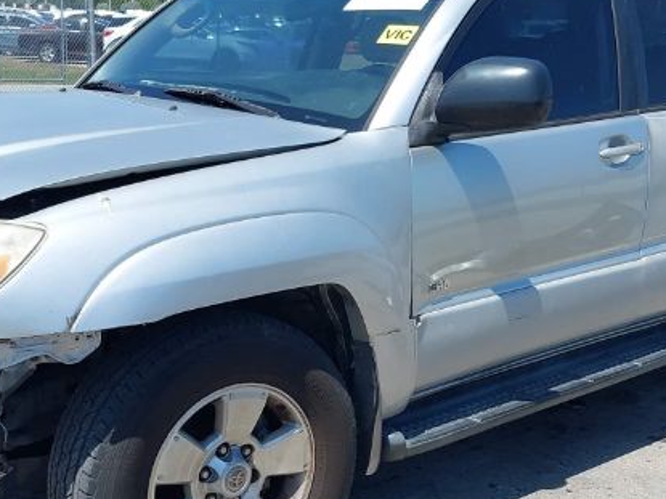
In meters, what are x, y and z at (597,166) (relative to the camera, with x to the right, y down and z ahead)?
(0.95, -0.30, 4.08)

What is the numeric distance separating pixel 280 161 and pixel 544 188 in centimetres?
111

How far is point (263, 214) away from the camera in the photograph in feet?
10.1

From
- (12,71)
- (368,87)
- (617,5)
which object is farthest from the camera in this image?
(12,71)

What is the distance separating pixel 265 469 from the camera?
3.23 metres

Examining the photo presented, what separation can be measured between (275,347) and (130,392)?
0.45m

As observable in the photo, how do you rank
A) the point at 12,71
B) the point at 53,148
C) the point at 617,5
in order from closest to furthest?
the point at 53,148
the point at 617,5
the point at 12,71

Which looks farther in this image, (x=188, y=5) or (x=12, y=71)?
(x=12, y=71)

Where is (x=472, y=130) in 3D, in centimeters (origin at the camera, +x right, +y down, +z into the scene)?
(43, -37, 354)

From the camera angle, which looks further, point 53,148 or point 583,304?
point 583,304

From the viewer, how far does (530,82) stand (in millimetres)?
3404

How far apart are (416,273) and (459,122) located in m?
0.48

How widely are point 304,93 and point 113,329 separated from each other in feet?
3.71

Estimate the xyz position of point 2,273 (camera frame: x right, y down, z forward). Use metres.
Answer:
(-0.79, 0.06, 2.71)

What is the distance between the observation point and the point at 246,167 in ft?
10.2

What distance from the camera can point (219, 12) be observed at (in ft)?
14.4

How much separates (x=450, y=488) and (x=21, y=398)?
187 centimetres

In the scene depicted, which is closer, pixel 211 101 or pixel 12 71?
pixel 211 101

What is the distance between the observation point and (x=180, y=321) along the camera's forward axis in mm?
3039

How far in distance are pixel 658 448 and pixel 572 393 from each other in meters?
0.92

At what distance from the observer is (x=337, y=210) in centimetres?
324

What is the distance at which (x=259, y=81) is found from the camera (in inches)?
152

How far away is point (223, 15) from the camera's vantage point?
436cm
